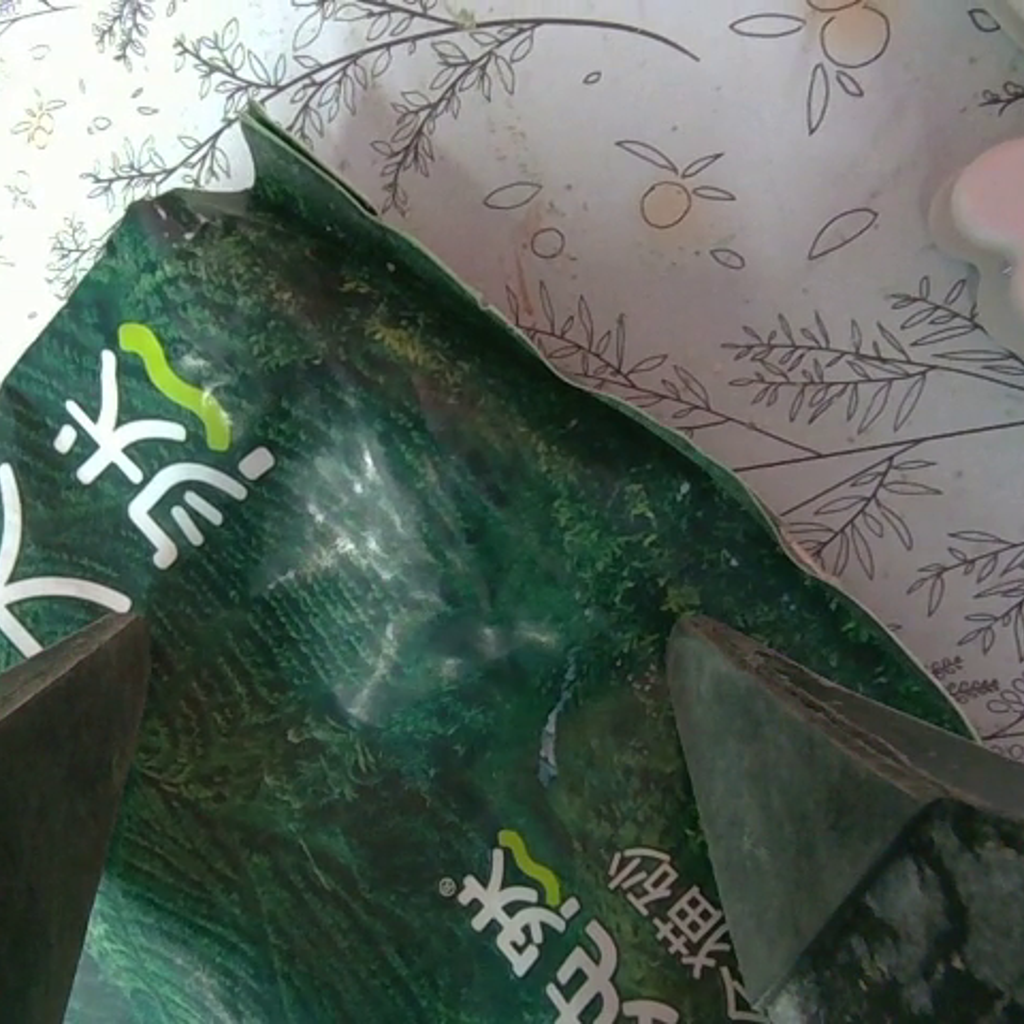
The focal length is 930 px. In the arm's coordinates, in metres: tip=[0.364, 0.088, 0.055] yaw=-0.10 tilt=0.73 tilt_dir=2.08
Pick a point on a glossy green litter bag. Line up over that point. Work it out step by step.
Glossy green litter bag: pixel (412, 542)
Where the gripper would land: (407, 636)
Error right in the image ≈ 0.004 m
Error up in the image ≈ 0.018 m
Image right, in the arm's axes = (cos(yaw), sin(yaw)) = (cos(-0.10), sin(-0.10)) = (0.995, -0.100)
Image up, in the arm's axes = (-sin(yaw), cos(yaw)) = (0.100, 0.995)
Move = error right × image right + error up × image up = 0.004 × (0.995, -0.100) + 0.018 × (0.100, 0.995) = (0.006, 0.018) m
Goal = tip + move = (0.364, 0.088) + (0.006, 0.018) = (0.370, 0.106) m
Length of the move = √(0.006² + 0.018²) = 0.019 m
Lined up before the move (within 0.02 m)? 0.019 < 0.02, so yes
